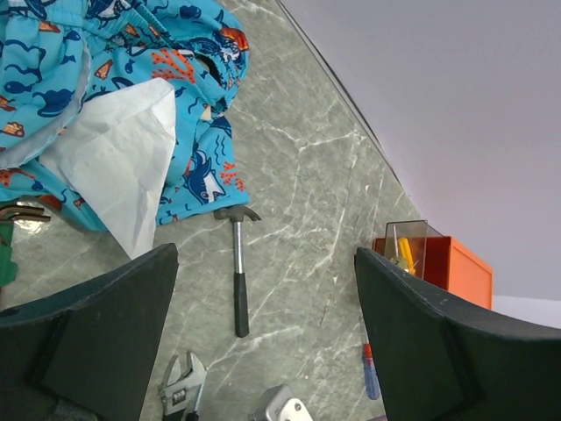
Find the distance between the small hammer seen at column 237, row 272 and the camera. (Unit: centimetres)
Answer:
around 43.4 cm
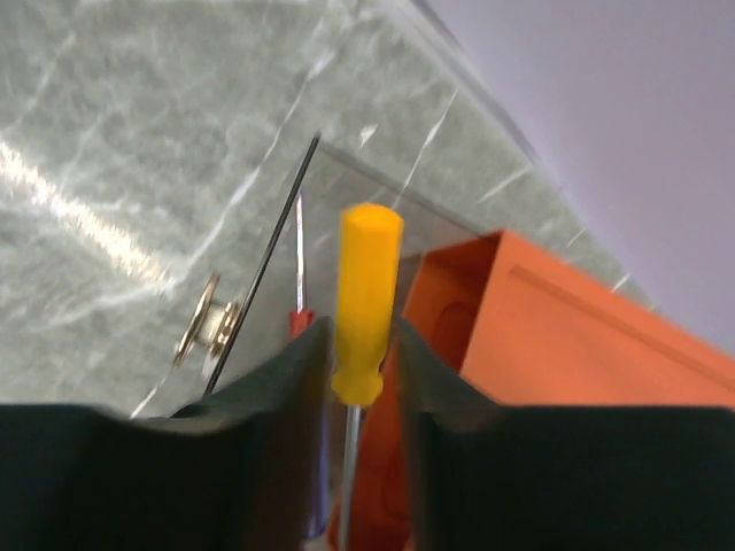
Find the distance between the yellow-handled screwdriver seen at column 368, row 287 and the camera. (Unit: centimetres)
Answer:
around 12.8 cm
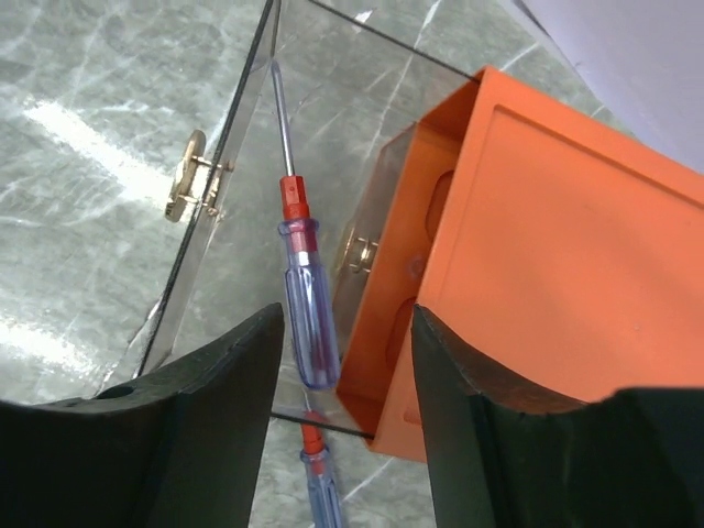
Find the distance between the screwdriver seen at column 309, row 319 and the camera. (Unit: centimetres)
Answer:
around 20.1 cm
